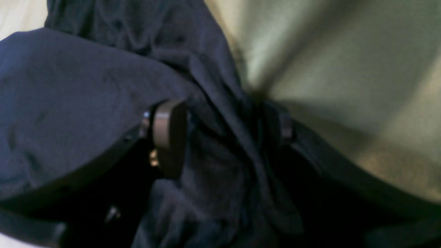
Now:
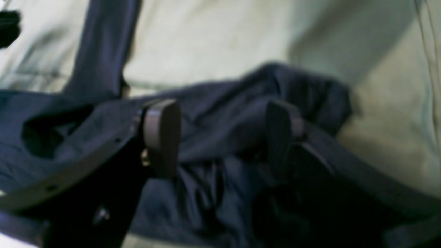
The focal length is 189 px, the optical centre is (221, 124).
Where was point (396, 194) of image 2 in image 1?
on the gripper
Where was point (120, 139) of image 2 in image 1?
on the gripper
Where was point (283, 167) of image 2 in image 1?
on the gripper
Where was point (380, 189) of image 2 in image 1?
on the gripper
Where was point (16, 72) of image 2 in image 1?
out of view
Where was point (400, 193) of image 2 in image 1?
on the gripper
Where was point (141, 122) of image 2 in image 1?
on the gripper
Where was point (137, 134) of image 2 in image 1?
on the gripper
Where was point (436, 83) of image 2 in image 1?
out of view
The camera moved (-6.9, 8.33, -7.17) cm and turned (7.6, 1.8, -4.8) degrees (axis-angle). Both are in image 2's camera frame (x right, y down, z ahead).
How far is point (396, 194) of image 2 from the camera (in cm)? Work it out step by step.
In image 1: it moves with the camera, so can't triangulate
Estimated depth: about 4.9 cm
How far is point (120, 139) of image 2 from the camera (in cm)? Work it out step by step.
In image 1: it moves with the camera, so can't triangulate
Estimated depth: about 7.8 cm
